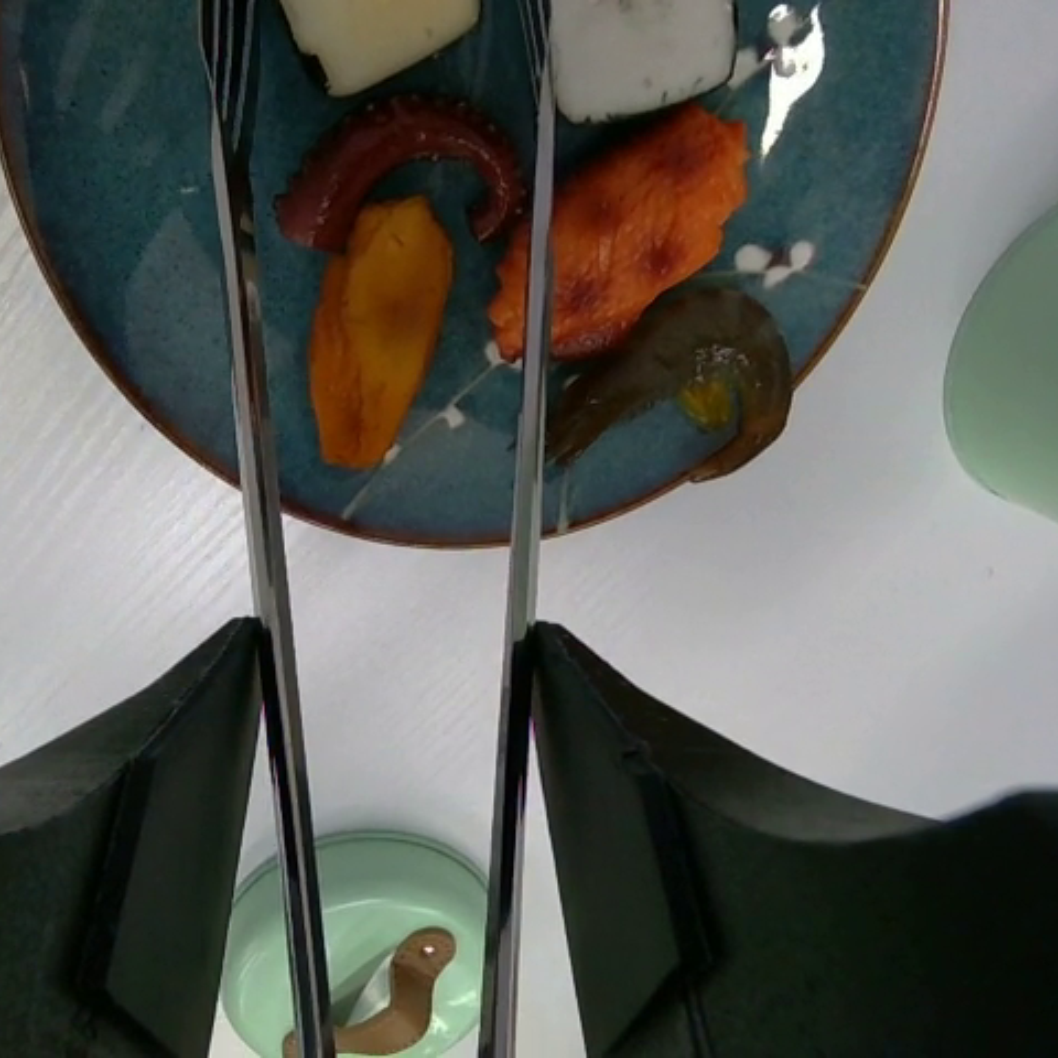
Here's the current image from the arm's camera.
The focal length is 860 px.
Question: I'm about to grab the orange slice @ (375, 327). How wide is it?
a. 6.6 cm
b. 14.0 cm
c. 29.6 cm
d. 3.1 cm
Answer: d.

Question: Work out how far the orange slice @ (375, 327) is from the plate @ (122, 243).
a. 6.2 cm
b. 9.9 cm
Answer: a.

